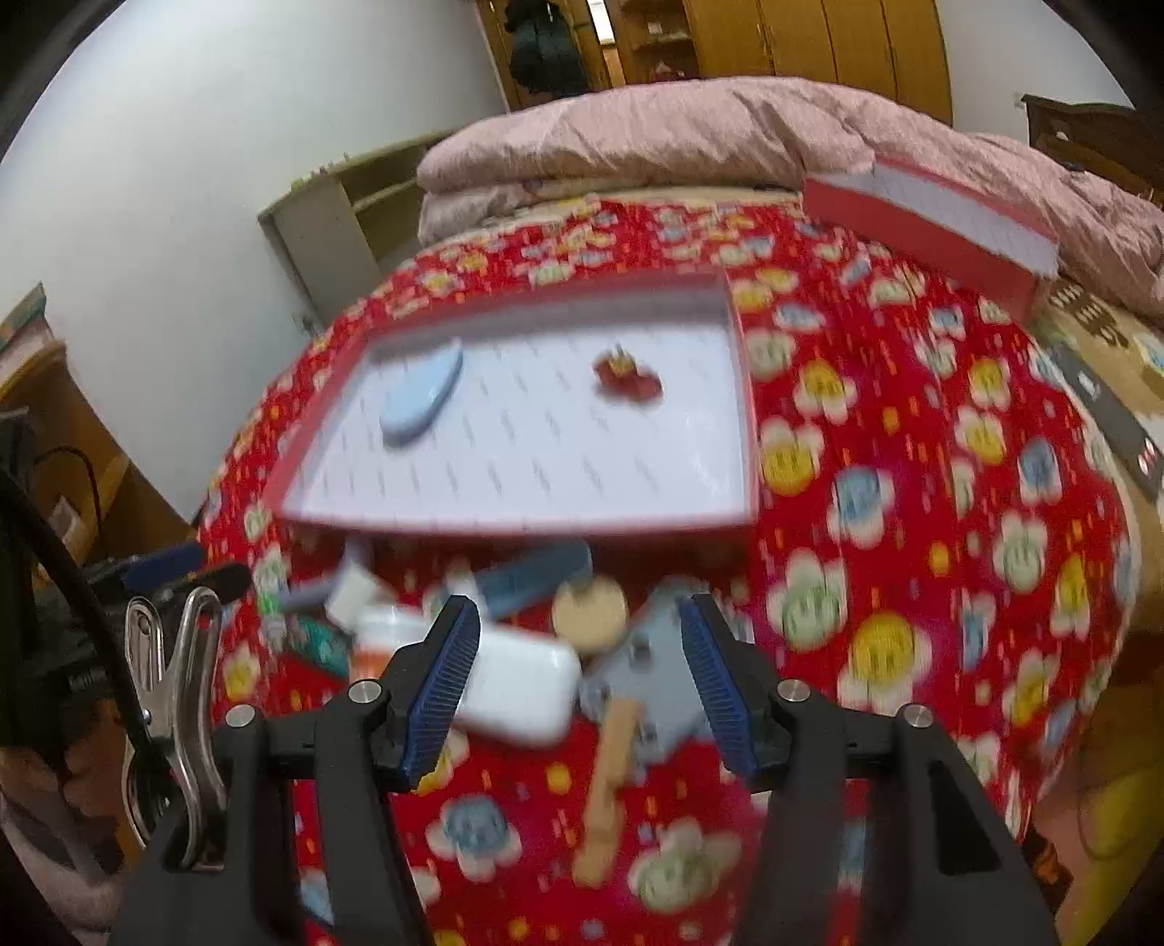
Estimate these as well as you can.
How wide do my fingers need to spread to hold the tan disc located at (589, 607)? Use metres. about 0.03 m
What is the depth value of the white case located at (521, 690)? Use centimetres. about 15 cm
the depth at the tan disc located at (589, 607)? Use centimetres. about 18 cm
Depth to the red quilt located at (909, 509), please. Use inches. about 6 in
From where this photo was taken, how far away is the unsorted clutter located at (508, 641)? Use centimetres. about 17 cm
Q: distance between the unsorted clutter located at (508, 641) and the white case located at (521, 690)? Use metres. about 0.02 m
